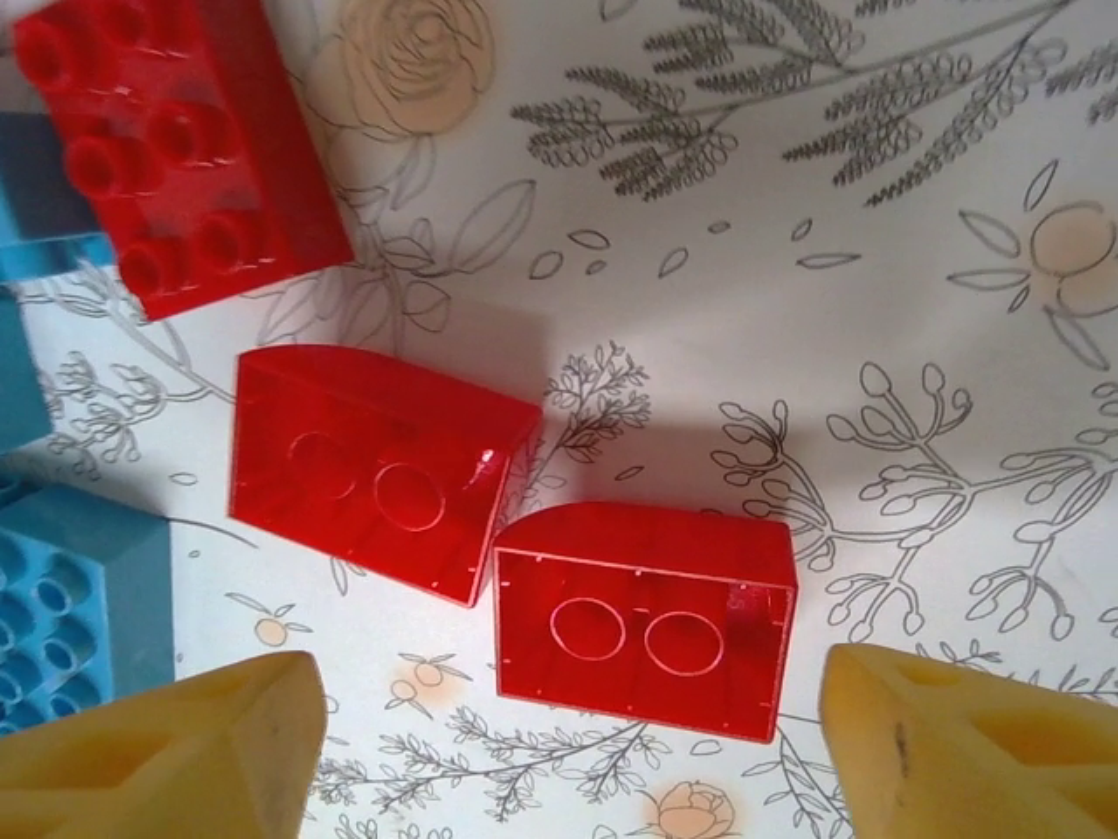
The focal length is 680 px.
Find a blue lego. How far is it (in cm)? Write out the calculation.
Location: (48, 226)
Endpoints: (57, 135), (57, 273)
Size in the image = 273 - 135 = 138 px
Real size: about 2.2 cm
Depth = focal length * real size / size in the image = 680 * 2.2 / 138 = 10.8 cm
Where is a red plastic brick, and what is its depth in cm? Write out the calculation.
Location: (193, 158)
Endpoints: (71, 180), (294, 97)
Size in the image = sqrt((294 - 71)^2 + (180 - 97)^2) = 238 px
Real size: about 3.7 cm
Depth = focal length * real size / size in the image = 680 * 3.7 / 238 = 10.6 cm
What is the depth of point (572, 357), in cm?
12.1
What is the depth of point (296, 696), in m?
0.09
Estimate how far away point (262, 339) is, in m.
0.13
